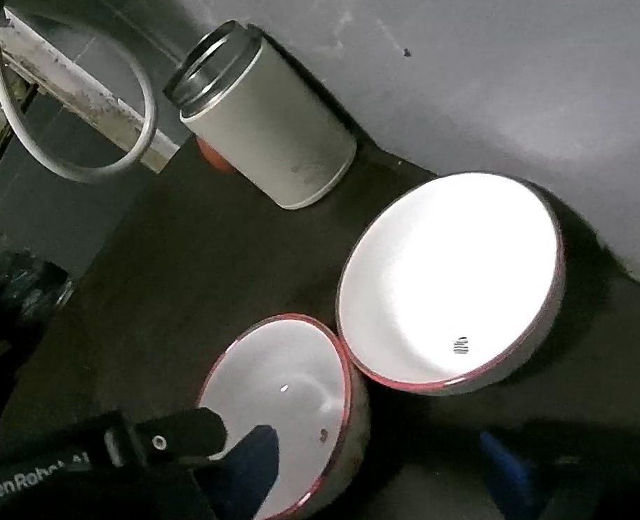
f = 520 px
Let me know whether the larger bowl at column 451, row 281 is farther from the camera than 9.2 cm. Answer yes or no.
yes
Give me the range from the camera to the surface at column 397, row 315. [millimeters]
174 mm
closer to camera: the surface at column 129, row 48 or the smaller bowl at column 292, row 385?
the smaller bowl at column 292, row 385
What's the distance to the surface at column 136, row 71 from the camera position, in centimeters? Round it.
61 cm
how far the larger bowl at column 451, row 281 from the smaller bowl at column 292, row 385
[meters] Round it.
0.07 m
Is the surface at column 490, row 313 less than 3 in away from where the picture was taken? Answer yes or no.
no
